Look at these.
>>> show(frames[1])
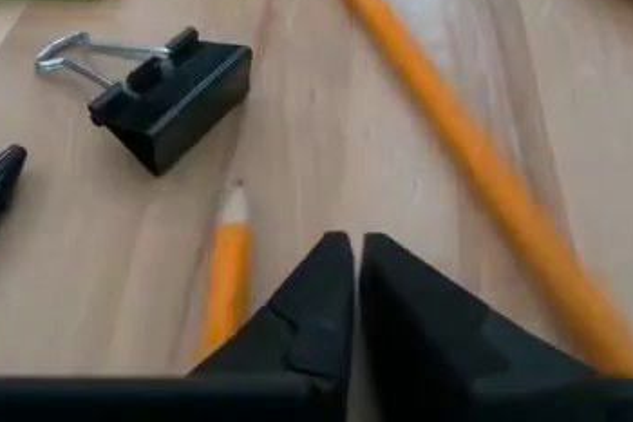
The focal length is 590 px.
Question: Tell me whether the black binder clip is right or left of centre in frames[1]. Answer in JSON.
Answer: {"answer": "left"}

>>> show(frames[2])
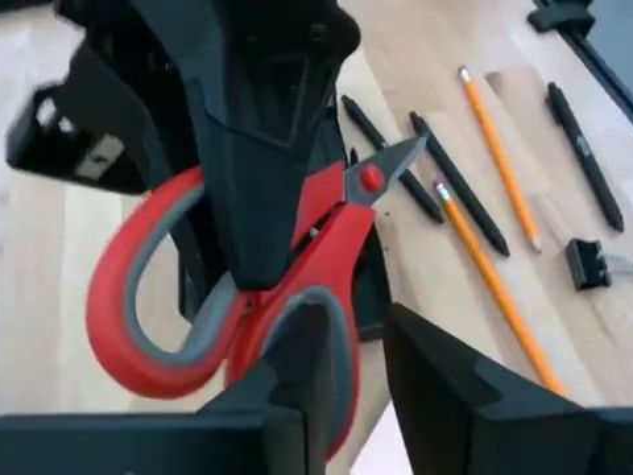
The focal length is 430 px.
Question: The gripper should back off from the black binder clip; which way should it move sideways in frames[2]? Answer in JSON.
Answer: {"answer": "left"}

